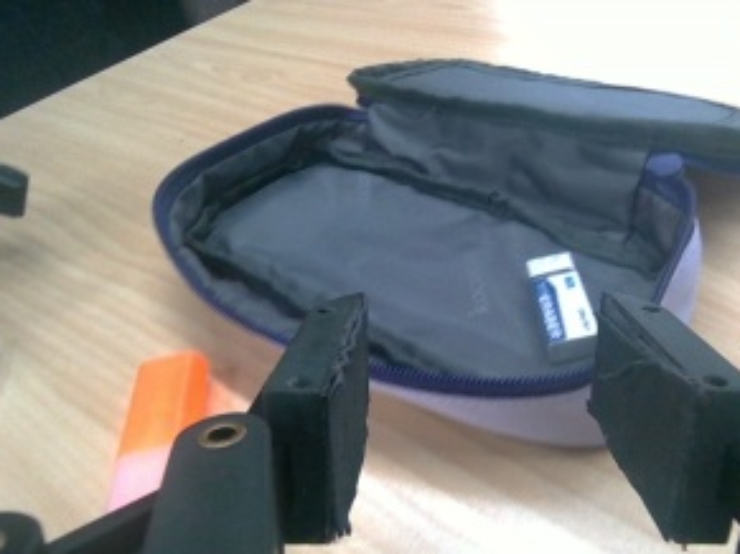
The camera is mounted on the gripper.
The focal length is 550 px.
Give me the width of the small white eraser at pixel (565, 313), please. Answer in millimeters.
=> 17 mm
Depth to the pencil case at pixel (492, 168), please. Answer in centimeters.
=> 26 cm
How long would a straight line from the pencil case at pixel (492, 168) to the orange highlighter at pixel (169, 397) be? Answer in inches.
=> 7 in
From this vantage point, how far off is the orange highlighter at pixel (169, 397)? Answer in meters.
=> 0.19 m
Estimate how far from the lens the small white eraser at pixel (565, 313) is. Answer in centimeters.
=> 19 cm
